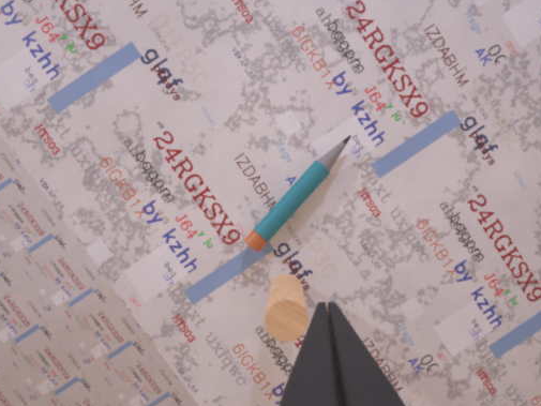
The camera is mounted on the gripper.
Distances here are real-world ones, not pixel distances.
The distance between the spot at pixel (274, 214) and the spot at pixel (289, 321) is 10.1 centimetres.
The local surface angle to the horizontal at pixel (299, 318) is 0 deg.
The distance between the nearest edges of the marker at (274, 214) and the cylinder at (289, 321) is 2.9 centimetres.
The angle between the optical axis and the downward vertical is 3 deg.
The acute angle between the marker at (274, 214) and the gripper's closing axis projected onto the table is 49 deg.
